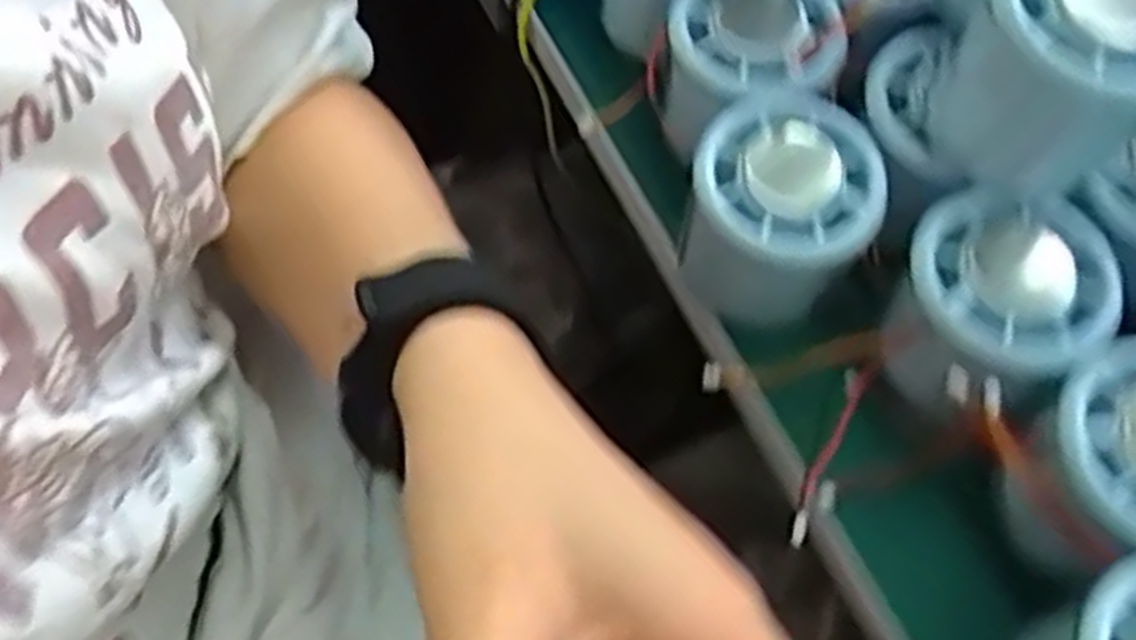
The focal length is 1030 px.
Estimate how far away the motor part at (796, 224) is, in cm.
33.7
